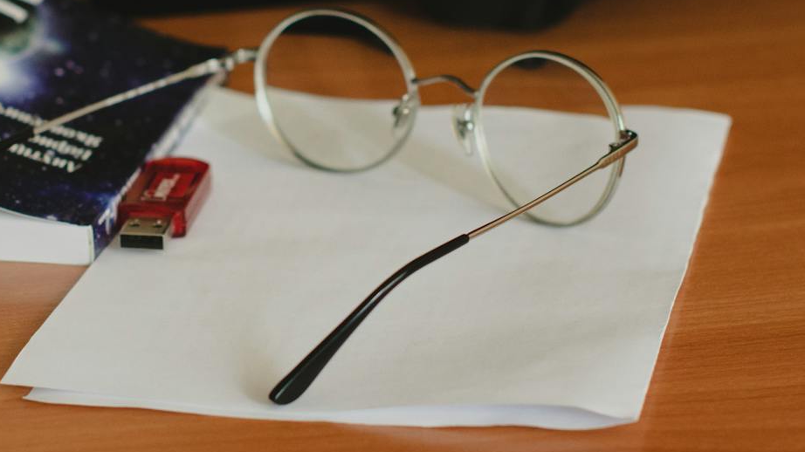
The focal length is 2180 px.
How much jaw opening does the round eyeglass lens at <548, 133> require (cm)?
Around 4.5 cm across.
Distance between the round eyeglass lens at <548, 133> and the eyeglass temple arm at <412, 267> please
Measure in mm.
About 115 mm.
